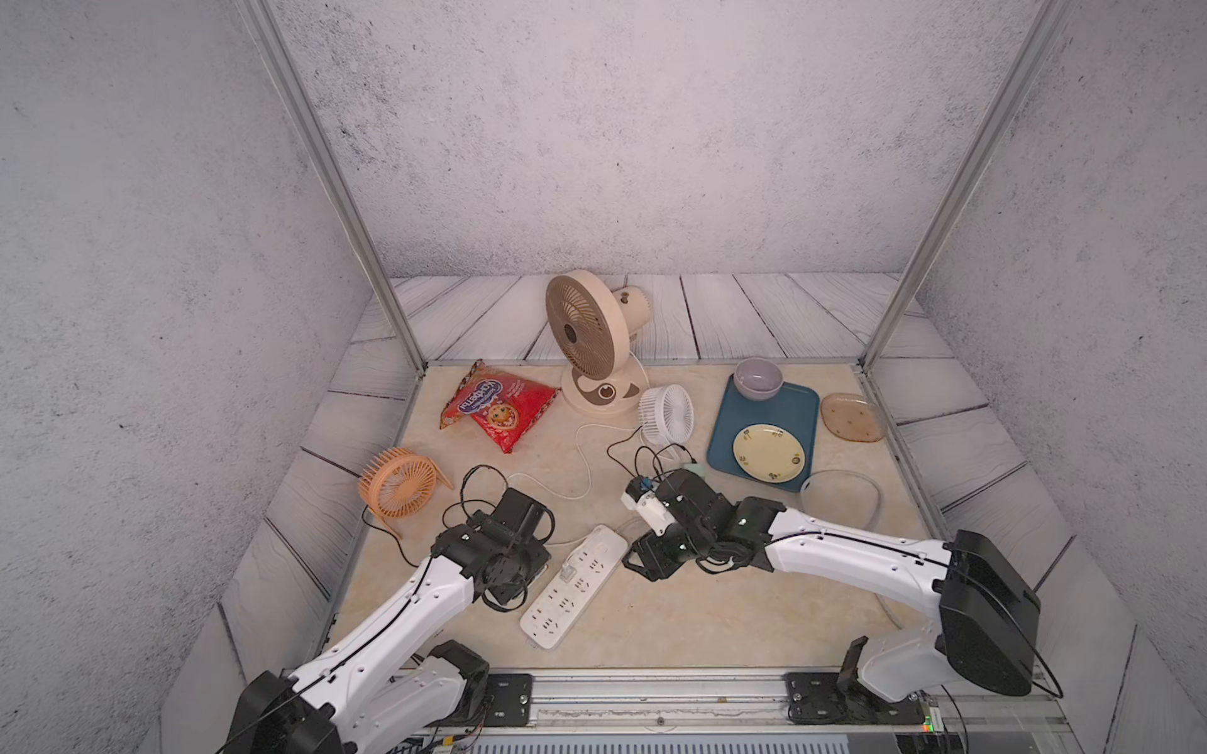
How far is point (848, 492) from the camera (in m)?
0.988
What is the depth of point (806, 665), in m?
0.777
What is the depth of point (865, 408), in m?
1.133
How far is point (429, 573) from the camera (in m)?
0.531
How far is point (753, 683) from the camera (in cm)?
77.1
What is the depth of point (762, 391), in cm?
109.7
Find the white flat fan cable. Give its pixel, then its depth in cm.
(583, 499), 98.1 cm
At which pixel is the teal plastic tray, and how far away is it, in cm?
(794, 407), 114.0 cm
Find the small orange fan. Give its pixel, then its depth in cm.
(396, 483), 89.5 cm
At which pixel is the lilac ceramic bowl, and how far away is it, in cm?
(756, 380), 115.3 cm
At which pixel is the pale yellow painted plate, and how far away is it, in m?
(766, 452), 1.032 m
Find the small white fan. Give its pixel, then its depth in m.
(667, 413), 0.985 m
